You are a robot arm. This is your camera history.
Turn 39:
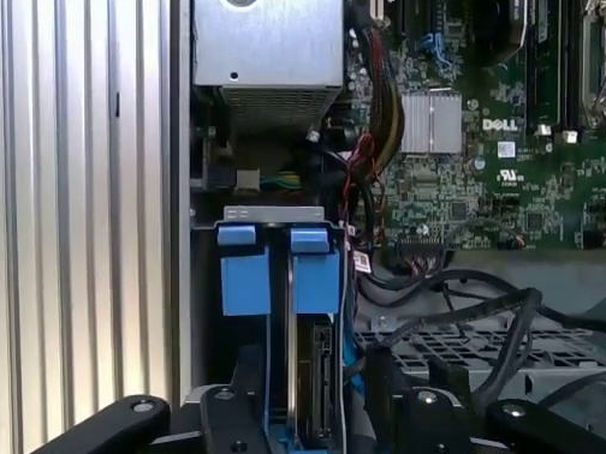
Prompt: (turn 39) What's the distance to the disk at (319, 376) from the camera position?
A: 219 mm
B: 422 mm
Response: A

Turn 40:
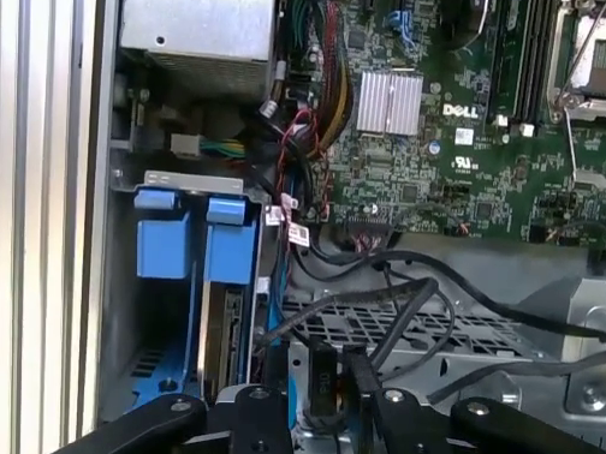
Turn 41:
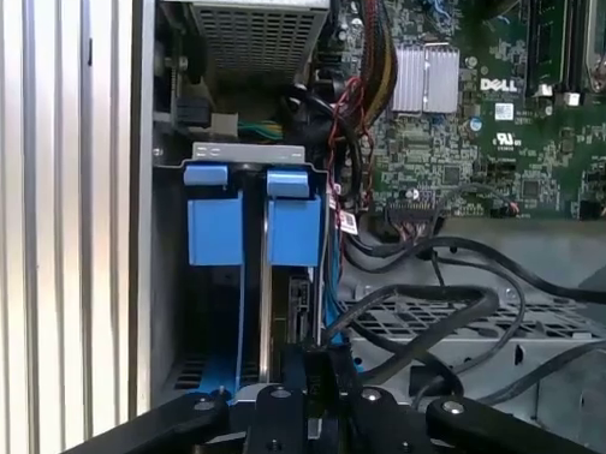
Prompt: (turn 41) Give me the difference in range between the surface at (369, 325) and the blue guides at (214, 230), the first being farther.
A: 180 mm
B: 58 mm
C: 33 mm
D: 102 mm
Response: D

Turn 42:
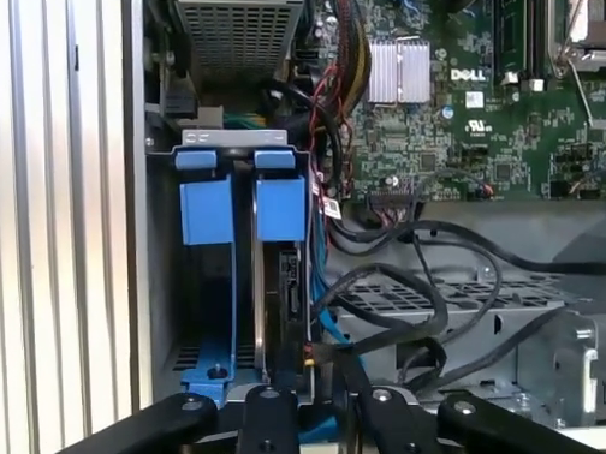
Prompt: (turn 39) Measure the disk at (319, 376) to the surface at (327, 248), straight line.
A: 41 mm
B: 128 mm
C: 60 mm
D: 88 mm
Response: C

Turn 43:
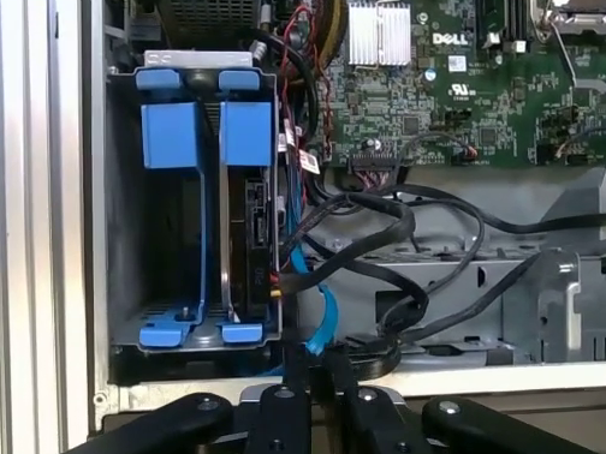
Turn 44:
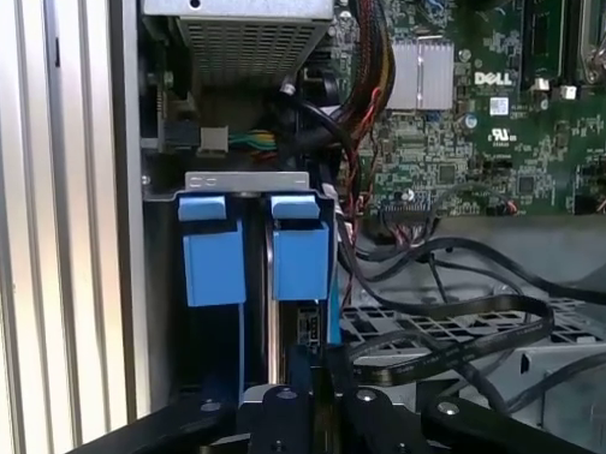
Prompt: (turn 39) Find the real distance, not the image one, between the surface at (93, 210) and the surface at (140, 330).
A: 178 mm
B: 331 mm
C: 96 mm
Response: C

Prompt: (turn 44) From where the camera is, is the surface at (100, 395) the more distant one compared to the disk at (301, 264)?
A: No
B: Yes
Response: B

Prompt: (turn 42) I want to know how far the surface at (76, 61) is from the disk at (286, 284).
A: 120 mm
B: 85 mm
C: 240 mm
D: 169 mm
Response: C

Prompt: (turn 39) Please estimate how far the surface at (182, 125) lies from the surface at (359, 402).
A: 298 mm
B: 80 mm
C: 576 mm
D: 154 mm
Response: D

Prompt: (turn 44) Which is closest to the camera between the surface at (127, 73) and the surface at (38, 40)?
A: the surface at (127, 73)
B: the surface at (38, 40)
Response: A

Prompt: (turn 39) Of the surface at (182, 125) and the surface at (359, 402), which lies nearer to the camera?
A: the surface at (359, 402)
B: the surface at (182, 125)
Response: B

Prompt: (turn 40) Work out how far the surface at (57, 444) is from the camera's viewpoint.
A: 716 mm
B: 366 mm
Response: B

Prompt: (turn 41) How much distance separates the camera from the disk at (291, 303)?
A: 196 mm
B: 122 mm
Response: A

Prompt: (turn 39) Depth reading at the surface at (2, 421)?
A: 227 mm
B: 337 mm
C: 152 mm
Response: B

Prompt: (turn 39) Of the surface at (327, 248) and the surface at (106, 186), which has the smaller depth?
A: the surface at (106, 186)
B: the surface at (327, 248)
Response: B

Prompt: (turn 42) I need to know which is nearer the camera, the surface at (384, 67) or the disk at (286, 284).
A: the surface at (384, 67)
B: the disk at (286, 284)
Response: B

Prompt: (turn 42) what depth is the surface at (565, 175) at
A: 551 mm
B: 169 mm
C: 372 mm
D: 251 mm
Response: C

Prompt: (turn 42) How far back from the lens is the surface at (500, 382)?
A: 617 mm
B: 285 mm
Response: B

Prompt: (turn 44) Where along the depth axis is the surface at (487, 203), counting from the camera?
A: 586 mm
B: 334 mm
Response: B

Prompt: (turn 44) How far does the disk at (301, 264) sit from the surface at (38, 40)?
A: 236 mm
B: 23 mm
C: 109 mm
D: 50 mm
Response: A

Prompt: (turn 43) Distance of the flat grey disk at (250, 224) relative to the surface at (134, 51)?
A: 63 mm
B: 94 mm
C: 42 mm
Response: B

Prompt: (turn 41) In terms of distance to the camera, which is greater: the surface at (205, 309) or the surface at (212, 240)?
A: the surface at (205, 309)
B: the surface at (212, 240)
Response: A

